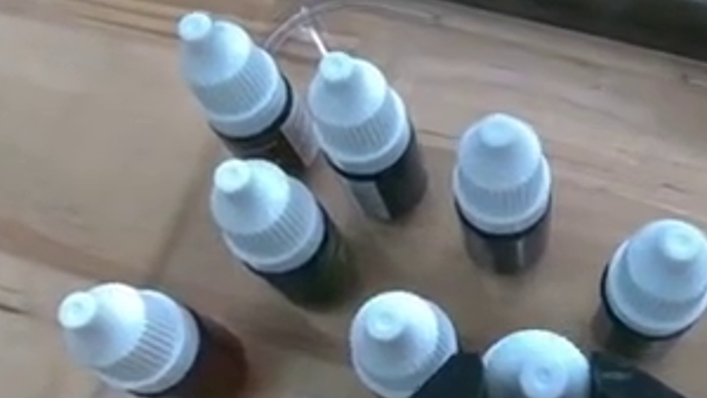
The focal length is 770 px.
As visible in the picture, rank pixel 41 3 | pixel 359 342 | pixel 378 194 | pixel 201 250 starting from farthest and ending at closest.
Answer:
pixel 41 3
pixel 201 250
pixel 378 194
pixel 359 342

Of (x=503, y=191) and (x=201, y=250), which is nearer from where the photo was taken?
(x=503, y=191)

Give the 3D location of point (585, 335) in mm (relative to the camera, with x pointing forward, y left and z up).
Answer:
(156, -50, -29)

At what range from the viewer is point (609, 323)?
0.144m

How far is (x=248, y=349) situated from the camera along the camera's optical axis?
0.172 metres

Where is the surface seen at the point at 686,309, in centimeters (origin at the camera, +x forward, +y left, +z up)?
(12.0, -5.6, -1.8)

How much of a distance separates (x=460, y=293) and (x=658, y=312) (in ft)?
0.173

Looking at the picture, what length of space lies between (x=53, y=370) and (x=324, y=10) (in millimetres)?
107

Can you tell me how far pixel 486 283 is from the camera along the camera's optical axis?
0.165 meters

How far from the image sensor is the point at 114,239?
189 millimetres

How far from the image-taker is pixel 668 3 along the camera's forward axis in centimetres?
16.5

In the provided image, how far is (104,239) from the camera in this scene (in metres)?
0.189

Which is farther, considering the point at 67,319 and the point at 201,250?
the point at 201,250

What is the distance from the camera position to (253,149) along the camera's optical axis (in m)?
0.162

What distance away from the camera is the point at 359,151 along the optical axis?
0.470 ft

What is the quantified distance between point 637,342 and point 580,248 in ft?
0.105

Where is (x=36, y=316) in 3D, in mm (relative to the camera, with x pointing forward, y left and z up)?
(185, 71, -27)

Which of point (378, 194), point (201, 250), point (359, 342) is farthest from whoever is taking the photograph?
point (201, 250)

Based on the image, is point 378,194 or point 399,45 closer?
point 378,194

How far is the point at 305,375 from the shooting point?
0.166 meters

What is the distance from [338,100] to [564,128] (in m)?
0.063

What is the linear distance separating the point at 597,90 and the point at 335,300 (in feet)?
0.257

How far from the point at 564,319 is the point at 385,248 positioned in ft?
0.141
